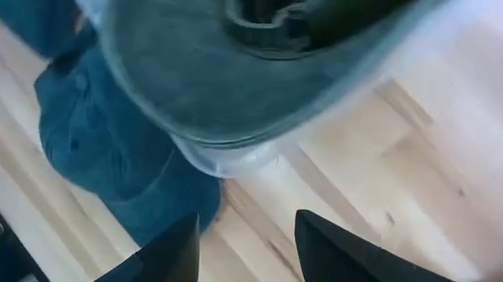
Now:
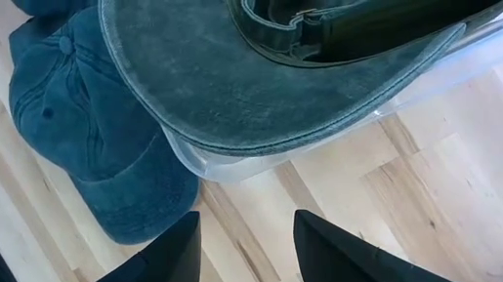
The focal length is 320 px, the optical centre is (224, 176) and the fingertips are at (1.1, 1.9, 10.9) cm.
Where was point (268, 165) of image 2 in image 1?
[276, 154]
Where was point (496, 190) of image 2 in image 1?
out of view
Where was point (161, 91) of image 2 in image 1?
[165, 103]
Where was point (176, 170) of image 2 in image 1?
[197, 180]
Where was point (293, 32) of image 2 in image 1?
[279, 29]
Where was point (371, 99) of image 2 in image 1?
[352, 74]
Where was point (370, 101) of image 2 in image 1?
[351, 77]
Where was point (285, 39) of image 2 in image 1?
[273, 36]
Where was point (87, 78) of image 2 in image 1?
[103, 107]
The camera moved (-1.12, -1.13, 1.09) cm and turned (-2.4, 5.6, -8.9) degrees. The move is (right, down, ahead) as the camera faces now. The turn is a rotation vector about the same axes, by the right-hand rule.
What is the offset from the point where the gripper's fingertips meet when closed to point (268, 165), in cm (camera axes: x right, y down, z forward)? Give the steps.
Same point in image 1: (276, 154)
Lens distortion: small, but the parallax is too slight for a reliable depth
Depth ≈ 30.8 cm
Right of the camera = (x − centre x) × depth / focal length = (268 − 224) × 30.8 / 320 = 4.2 cm
Down from the camera = (y − centre y) × depth / focal length = (165 − 176) × 30.8 / 320 = -1.1 cm
Offset = (right, down, depth) − fingertips = (4.2, -1.1, 30.8) − (1.1, 1.9, 10.9) = (3.1, -3.0, 19.9) cm
Between the fingers? no
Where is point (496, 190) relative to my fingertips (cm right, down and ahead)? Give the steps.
Same point in image 1: out of view, so can't triangulate
Depth ≈ 26.5 cm
Right of the camera ≈ 22.9 cm
Down from the camera ≈ 1.2 cm
Offset = (right, down, depth) − fingertips = (22.9, 1.2, 26.5) − (1.1, 1.9, 10.9) = (21.8, -0.7, 15.6) cm
Between the fingers? no
